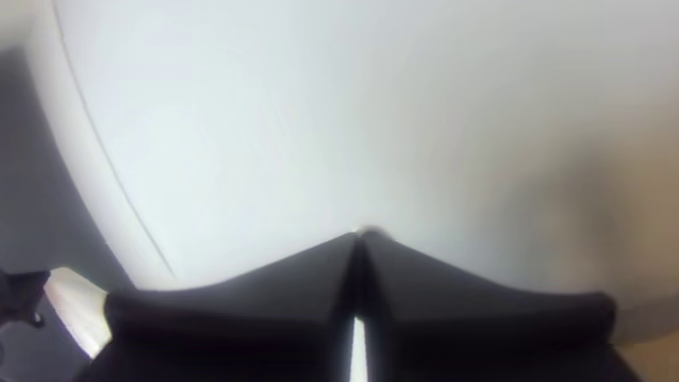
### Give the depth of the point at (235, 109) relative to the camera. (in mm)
I'd estimate 729 mm.

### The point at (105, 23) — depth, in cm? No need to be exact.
Close to 80 cm.

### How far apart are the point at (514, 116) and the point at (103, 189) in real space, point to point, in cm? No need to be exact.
Roughly 149 cm in a straight line.

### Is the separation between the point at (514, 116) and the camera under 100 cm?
yes

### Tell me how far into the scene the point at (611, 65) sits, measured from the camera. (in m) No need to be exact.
0.40 m or so.

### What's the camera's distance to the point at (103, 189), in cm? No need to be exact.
I'd say 130 cm.

